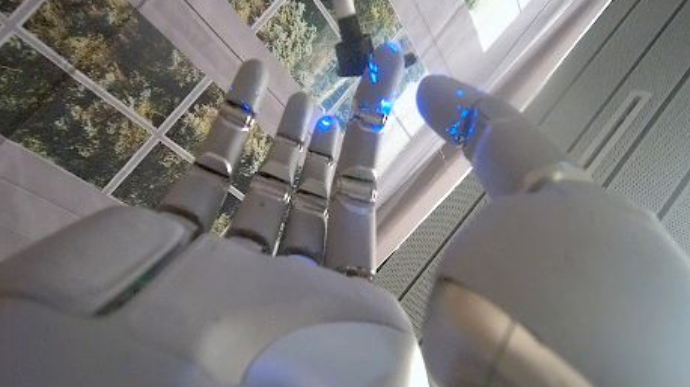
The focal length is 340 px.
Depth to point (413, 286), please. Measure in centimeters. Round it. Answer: 149 cm
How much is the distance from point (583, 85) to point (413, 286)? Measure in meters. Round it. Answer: 1.22 m
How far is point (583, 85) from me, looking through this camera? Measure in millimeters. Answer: 1578 mm
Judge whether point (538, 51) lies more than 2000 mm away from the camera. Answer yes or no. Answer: No
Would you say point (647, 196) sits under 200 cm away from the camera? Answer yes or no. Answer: Yes
